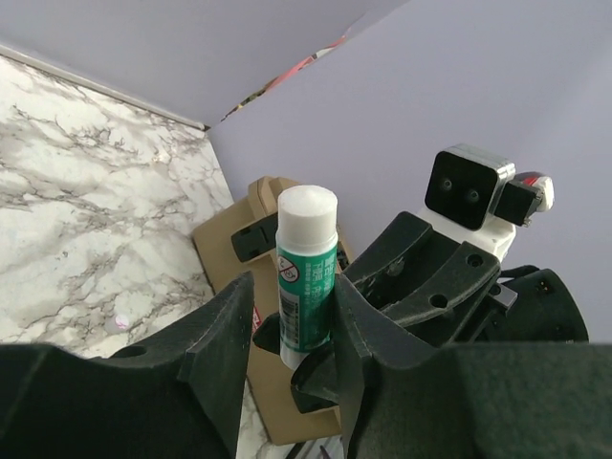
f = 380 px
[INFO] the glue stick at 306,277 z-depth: 117 millimeters
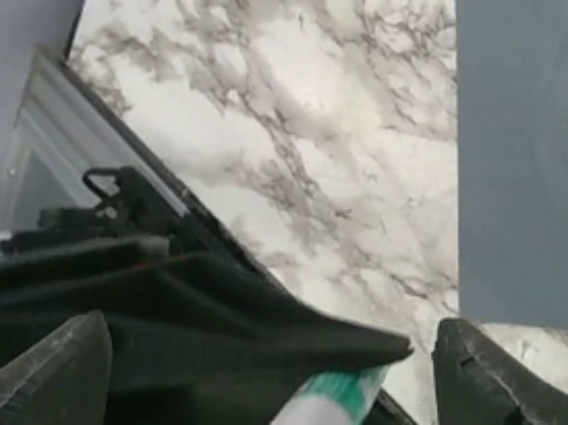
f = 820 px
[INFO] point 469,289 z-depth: 473 millimeters
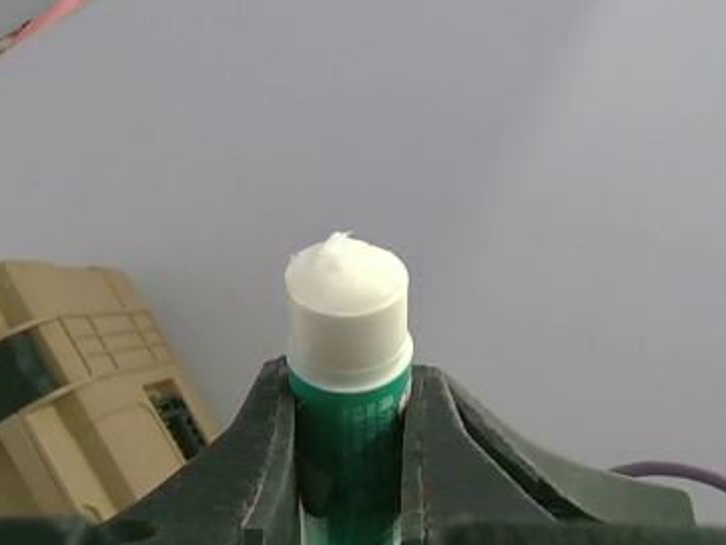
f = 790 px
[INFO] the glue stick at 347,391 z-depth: 119 millimeters
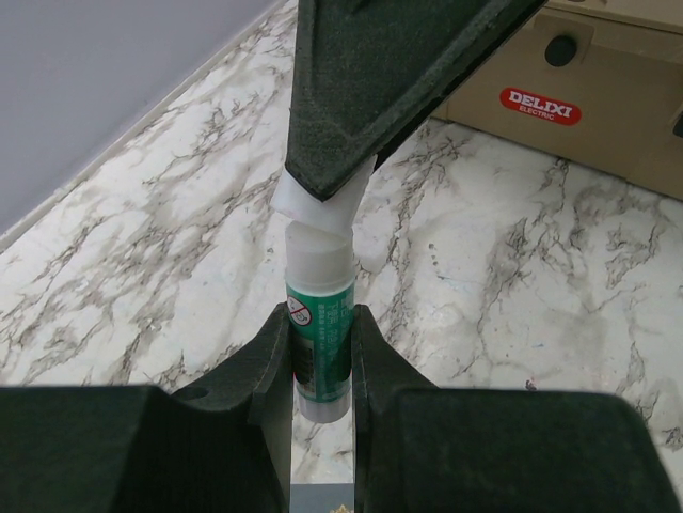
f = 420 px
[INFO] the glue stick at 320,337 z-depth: 119 millimeters
